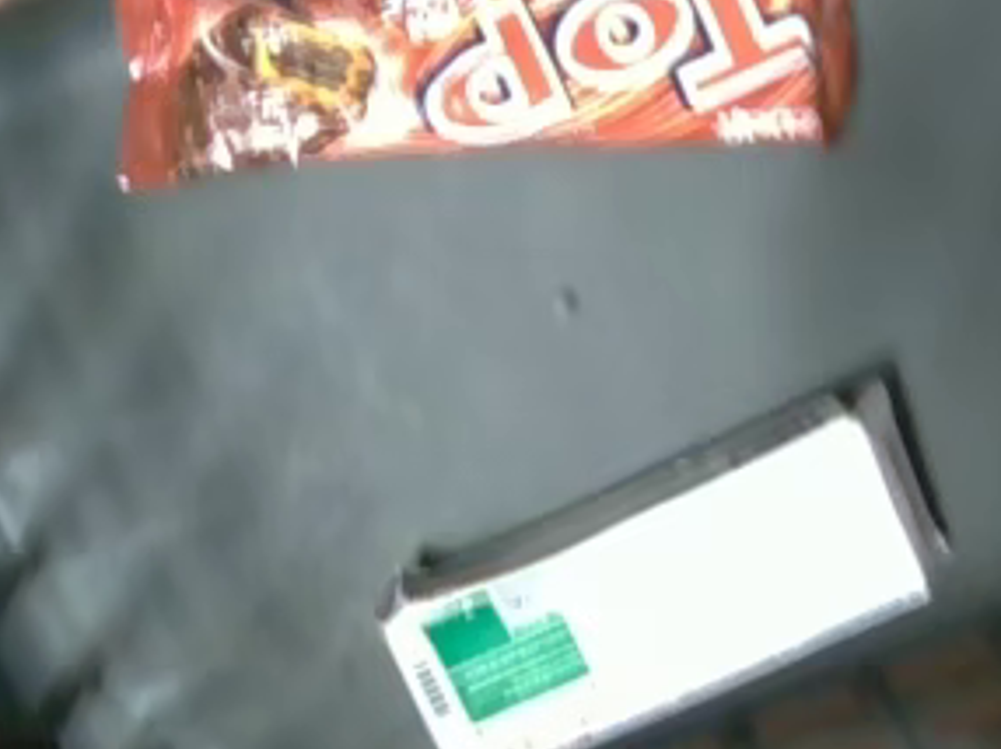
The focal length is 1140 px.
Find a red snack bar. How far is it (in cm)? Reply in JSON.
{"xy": [635, 50], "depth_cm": 27.4}
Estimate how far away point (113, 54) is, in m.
0.278
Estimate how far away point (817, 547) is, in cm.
26.8
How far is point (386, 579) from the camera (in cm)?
29.6
